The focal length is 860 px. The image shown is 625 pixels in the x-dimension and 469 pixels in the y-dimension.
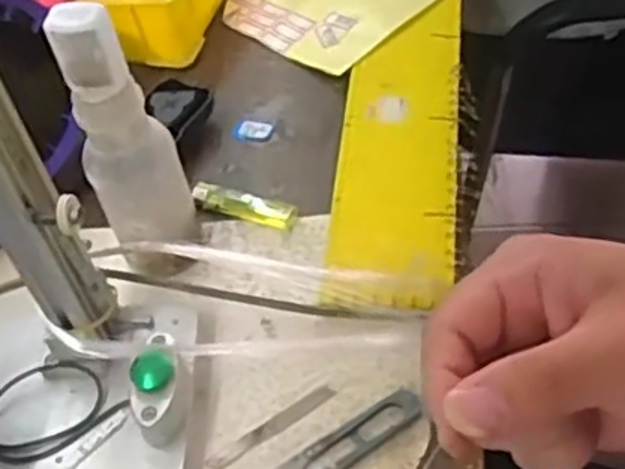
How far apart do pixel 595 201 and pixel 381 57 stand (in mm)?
843

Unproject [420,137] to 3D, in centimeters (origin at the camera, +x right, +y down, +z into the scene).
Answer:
(7.5, -6.9, 60.6)

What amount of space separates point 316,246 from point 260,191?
0.067 m

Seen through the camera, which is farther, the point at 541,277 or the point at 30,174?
the point at 30,174

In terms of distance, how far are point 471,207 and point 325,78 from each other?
17.3 centimetres

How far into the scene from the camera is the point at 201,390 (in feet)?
1.678

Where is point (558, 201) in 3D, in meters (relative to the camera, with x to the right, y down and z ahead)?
(0.392, -0.054, 1.406)

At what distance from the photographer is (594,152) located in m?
0.991

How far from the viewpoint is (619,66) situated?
3.030ft

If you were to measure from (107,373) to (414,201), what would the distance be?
0.741 feet

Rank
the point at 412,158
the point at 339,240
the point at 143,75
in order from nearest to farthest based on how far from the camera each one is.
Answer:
1. the point at 339,240
2. the point at 412,158
3. the point at 143,75

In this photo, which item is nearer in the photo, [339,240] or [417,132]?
[339,240]

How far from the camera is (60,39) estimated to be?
43.9 centimetres

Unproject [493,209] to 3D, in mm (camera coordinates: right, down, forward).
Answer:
(292, -42, 1411)

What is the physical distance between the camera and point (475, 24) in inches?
35.76

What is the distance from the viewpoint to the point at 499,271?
1.024ft

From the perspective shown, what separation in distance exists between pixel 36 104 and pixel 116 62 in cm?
14.4

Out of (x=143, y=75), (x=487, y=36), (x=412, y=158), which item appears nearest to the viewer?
(x=412, y=158)

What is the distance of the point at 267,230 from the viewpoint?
0.581 metres

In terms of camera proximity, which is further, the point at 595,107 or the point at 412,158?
the point at 595,107

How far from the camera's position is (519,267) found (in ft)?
1.020

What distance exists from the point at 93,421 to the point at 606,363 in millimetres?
299

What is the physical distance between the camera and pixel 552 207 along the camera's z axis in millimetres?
1412
